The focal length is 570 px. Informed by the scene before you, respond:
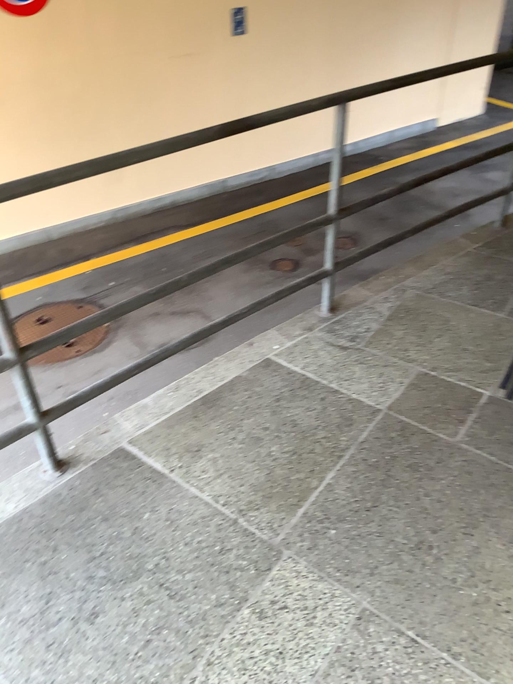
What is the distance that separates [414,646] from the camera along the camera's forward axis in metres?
1.38

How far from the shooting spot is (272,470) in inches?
72.5

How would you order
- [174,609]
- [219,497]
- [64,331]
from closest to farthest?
[174,609]
[64,331]
[219,497]

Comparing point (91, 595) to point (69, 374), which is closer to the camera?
point (91, 595)

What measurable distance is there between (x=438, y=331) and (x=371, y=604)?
50.9 inches

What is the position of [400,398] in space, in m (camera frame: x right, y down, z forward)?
(0.54, 0.24, 2.10)

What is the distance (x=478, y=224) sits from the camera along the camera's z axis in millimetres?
3039

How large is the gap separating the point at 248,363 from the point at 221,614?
1041mm

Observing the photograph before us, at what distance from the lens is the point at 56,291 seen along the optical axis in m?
4.29

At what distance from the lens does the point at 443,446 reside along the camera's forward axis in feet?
6.24

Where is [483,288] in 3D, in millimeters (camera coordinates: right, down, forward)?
(1085, -219, 2688)

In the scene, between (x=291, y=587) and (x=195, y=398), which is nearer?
(x=291, y=587)

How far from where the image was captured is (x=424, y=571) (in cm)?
154

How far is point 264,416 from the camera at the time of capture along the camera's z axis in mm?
2043

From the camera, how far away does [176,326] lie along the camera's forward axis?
400 centimetres

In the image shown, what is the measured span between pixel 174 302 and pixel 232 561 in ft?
9.74

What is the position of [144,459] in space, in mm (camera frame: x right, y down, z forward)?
(-371, 417, 1887)

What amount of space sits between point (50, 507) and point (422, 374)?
55.7 inches

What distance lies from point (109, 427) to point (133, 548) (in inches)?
19.8

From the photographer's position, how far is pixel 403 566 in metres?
1.55

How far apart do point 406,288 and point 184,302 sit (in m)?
2.02

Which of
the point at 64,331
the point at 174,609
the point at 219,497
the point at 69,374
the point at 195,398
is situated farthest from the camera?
the point at 69,374
